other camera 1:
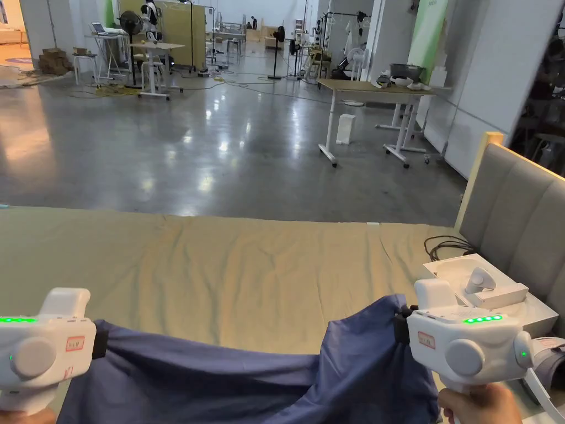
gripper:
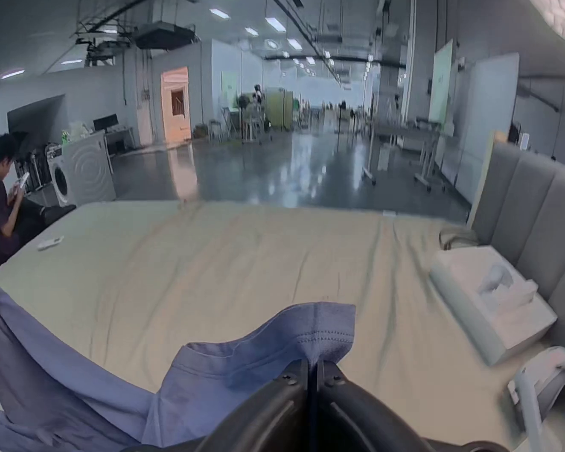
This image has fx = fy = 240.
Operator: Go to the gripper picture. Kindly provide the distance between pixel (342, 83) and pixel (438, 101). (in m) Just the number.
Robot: 3.7
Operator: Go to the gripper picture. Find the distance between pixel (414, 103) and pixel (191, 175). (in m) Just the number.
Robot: 4.8
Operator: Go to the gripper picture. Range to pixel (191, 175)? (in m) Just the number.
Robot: 3.5
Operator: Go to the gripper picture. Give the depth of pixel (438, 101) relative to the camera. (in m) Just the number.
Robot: 3.0
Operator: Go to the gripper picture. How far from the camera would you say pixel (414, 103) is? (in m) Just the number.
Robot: 4.5
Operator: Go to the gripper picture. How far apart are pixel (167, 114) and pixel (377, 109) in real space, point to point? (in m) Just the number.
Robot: 6.1
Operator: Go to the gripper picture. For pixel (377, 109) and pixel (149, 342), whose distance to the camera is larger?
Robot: pixel (377, 109)
